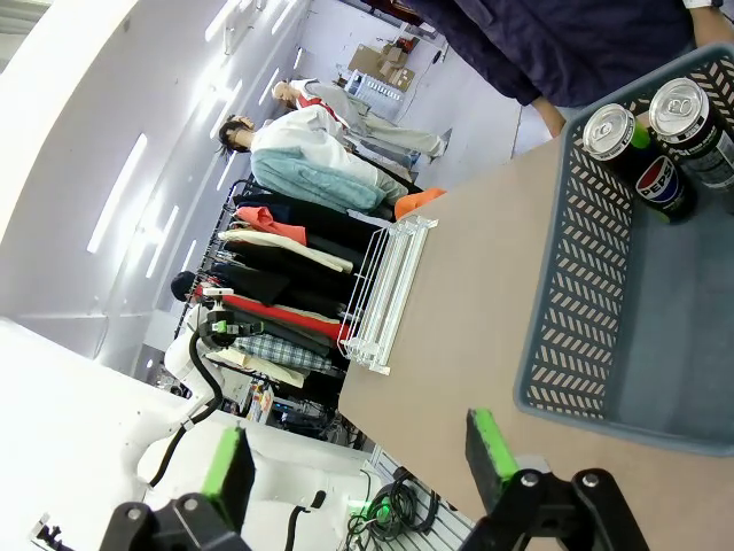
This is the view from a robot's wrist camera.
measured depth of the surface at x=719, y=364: 26 centimeters
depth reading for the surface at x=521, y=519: 8 centimeters
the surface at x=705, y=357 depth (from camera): 27 centimeters
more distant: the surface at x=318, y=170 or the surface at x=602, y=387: The surface at x=318, y=170
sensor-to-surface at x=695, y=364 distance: 29 centimeters
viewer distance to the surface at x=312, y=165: 165 centimeters
